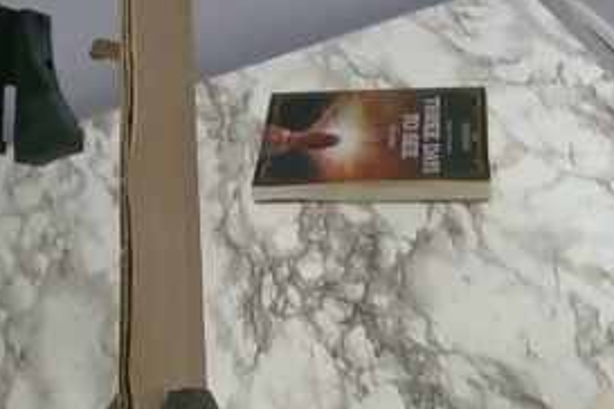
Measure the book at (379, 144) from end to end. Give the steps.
Real span ≈ 20.6 cm
Edges: (262, 144), (486, 144)
Span in the image = 486 - 262 = 224 px
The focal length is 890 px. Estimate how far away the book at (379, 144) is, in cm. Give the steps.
Distance = focal length × real span / span in the image = 890 × 20.6 / 224 = 81.8 cm
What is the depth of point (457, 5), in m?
0.947
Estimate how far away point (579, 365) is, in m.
0.654
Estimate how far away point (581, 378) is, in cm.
64.7
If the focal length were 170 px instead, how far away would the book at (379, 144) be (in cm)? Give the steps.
Distance = focal length × real span / span in the image = 170 × 20.6 / 224 = 15.6 cm
